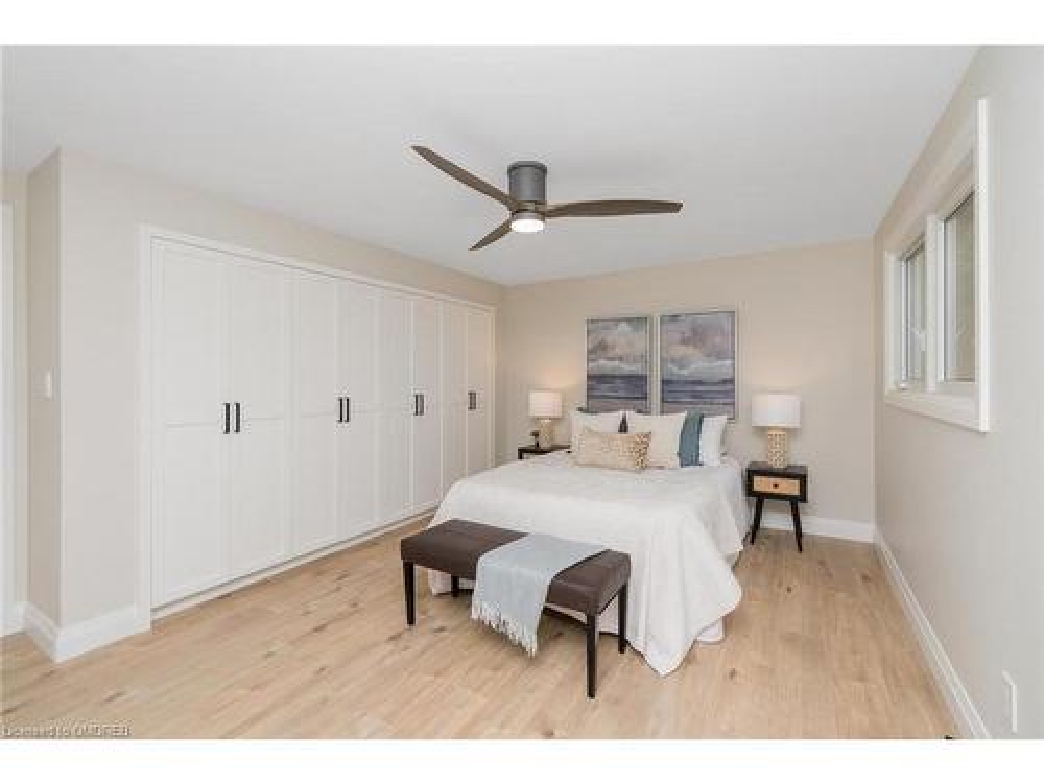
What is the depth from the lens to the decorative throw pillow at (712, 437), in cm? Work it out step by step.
Edge pixels: (716, 414), (708, 466)
True size across the view ≈ 40.7 cm
Apparent size = √((716 - 708)² + (466 - 414)²) = 53 px
Focal length ≈ 480 px
Distance from the camera = focal length × true size / apparent size = 480 × 40.7 / 53 = 368.6 cm
